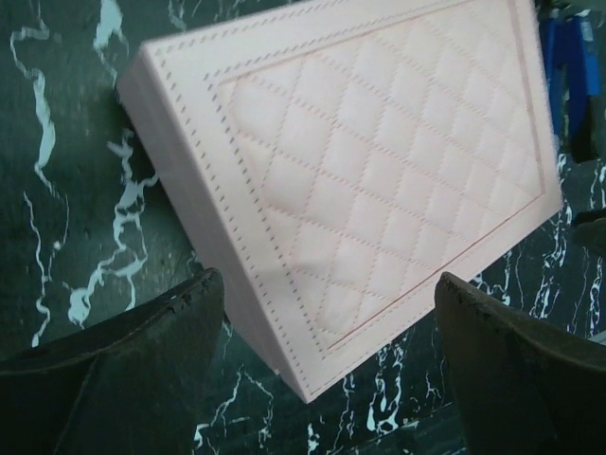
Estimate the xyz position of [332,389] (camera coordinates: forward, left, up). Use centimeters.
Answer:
(35.4, -2.6, -14.1)

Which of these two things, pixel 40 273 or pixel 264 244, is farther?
pixel 40 273

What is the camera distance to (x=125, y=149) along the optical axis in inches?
9.72

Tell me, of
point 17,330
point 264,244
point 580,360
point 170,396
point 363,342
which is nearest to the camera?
point 580,360

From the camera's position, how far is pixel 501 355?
87 mm

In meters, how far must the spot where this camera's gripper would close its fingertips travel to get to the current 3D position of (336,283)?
0.05

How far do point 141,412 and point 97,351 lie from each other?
2.0 cm

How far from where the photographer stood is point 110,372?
0.08 metres

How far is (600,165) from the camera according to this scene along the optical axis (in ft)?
1.68

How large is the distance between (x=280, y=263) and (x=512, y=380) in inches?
4.67

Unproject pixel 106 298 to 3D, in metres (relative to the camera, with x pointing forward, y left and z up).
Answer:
(0.256, 0.118, -0.043)

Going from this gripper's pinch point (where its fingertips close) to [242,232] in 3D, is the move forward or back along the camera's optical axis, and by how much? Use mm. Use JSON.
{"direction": "forward", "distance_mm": 27}

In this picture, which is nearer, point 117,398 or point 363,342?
point 117,398

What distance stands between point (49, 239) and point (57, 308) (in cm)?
4.1

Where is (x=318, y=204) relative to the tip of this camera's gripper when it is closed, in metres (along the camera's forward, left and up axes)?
(0.042, 0.002, 0.030)

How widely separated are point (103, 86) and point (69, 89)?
0.02 meters

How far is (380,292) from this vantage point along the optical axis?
0.702 feet

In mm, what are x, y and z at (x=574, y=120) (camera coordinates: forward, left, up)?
(400, -280, 110)

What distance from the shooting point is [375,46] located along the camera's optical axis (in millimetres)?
192

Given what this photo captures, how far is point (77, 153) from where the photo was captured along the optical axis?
0.775 ft

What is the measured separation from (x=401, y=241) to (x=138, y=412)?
158 millimetres

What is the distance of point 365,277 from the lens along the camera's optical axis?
0.686 ft

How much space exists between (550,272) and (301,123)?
0.46 metres

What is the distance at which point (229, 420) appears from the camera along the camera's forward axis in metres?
0.31

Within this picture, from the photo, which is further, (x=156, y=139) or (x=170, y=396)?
(x=156, y=139)

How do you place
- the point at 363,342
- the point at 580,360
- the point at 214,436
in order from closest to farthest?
the point at 580,360
the point at 363,342
the point at 214,436

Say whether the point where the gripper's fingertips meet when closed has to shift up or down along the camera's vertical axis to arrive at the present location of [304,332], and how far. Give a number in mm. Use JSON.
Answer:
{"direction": "down", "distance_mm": 31}
